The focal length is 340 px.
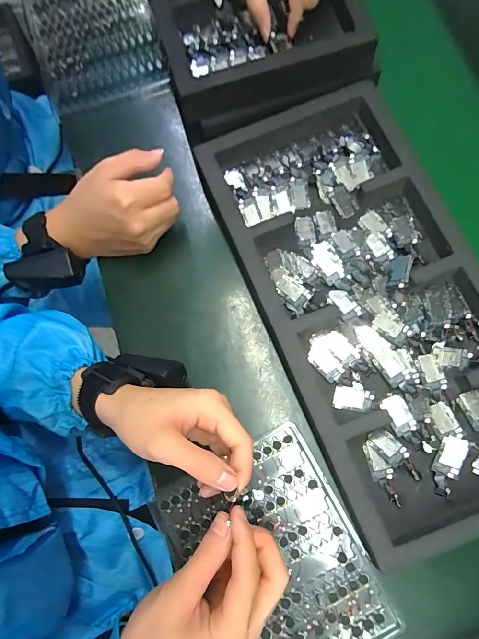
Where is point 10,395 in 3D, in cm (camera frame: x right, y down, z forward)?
(-19.1, 7.1, 28.6)

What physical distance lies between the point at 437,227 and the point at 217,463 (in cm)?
33.7

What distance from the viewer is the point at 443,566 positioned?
274 millimetres

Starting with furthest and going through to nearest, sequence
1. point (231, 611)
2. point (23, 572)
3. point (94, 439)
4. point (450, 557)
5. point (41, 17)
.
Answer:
point (41, 17) → point (94, 439) → point (450, 557) → point (23, 572) → point (231, 611)

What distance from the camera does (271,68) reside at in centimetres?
44.6

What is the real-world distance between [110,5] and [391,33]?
0.40 metres

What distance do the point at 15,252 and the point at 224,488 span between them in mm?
346

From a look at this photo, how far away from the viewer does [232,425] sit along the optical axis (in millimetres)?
248

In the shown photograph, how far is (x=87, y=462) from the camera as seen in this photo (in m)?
0.41

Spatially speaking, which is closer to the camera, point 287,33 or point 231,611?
point 231,611

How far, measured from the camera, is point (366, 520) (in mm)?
278

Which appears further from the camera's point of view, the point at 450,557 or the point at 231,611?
the point at 450,557

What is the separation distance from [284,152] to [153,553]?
20.42 inches

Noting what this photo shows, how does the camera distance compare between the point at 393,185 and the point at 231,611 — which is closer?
the point at 231,611

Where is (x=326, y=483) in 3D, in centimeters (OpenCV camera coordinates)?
(8.8, 16.9, 30.4)

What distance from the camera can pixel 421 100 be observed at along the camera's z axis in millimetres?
561

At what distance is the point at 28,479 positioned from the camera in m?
0.29

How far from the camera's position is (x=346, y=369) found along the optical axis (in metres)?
0.34

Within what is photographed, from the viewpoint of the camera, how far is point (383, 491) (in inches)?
11.37

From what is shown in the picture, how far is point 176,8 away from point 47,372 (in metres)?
0.46

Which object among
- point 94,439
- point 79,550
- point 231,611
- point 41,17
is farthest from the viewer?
point 41,17

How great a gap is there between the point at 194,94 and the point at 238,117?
5.2cm

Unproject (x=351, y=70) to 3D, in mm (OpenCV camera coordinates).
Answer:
(131, -264, 464)
